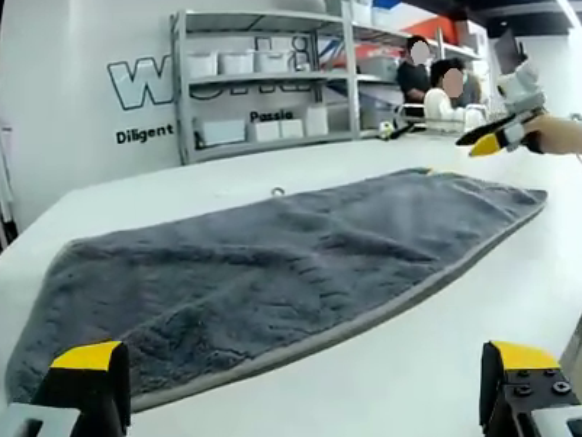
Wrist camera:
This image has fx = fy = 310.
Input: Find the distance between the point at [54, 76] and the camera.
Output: 1.758 m
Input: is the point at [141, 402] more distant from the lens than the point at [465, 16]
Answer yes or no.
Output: no
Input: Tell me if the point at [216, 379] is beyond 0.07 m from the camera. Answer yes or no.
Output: yes
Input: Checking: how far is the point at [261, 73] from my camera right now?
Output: 2.257 m
